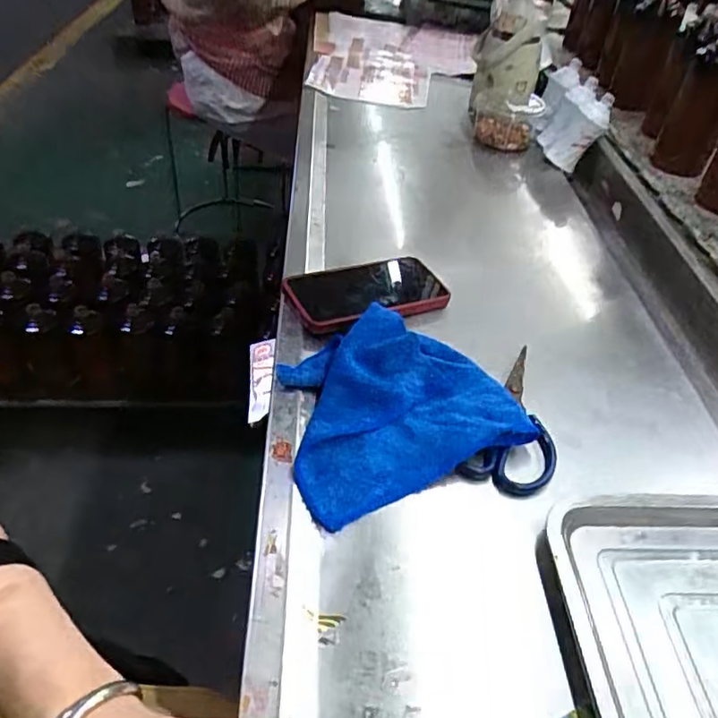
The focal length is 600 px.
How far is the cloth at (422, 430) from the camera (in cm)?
50.8
